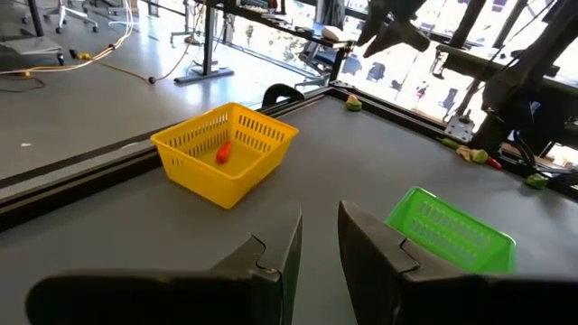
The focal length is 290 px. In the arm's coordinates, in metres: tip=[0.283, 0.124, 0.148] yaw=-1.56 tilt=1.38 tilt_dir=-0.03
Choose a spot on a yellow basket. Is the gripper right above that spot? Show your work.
Yellow basket: pixel (259, 135)
Where the gripper would land: below the image
Error right in the image ≈ -0.034 m
Error up in the image ≈ 0.301 m
Image right, in the arm's axes = (cos(yaw), sin(yaw)) = (cos(-1.56), sin(-1.56)) = (0.011, -1.000)
Image up, in the arm's axes = (-sin(yaw), cos(yaw)) = (1.000, 0.011)
Move = error right · image right + error up · image up = -0.034 · (0.011, -1.000) + 0.301 · (1.000, 0.011) = (0.301, 0.037) m
Goal = tip + move = (0.283, 0.124) + (0.301, 0.037) = (0.584, 0.161) m
Distance to move = √(0.301² + 0.037²) = 0.303 m
Lined up (within 0.02 m)? 0.303 ≥ 0.02, so no
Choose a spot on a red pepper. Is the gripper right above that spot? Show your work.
Red pepper: pixel (223, 152)
Where the gripper would land: below the image
Error right in the image ≈ -0.077 m
Error up in the image ≈ 0.265 m
Image right, in the arm's axes = (cos(yaw), sin(yaw)) = (cos(-1.56), sin(-1.56)) = (0.011, -1.000)
Image up, in the arm's axes = (-sin(yaw), cos(yaw)) = (1.000, 0.011)
Move = error right · image right + error up · image up = -0.077 · (0.011, -1.000) + 0.265 · (1.000, 0.011) = (0.264, 0.080) m
Goal = tip + move = (0.283, 0.124) + (0.264, 0.080) = (0.547, 0.204) m
Distance to move = √(0.264² + 0.080²) = 0.276 m
Lined up (within 0.02 m)? 0.276 ≥ 0.02, so no
